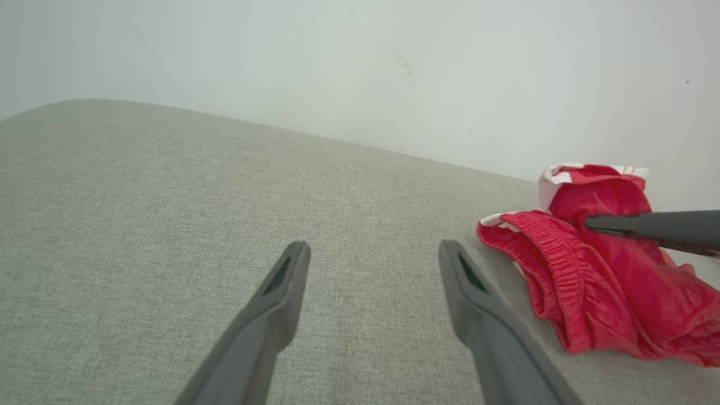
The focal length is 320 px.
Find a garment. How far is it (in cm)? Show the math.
Position in the image: (610, 282)
Endpoints: (541, 175), (677, 358)
Apparent size = √((677 − 541)² + (358 − 175)²) = 228 px
Actual size ≈ 13.7 cm
Depth = focal length × actual size ÷ apparent size = 320 × 13.7 ÷ 228 = 19.2 cm
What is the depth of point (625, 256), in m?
0.20
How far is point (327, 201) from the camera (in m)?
0.27
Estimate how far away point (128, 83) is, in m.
0.54
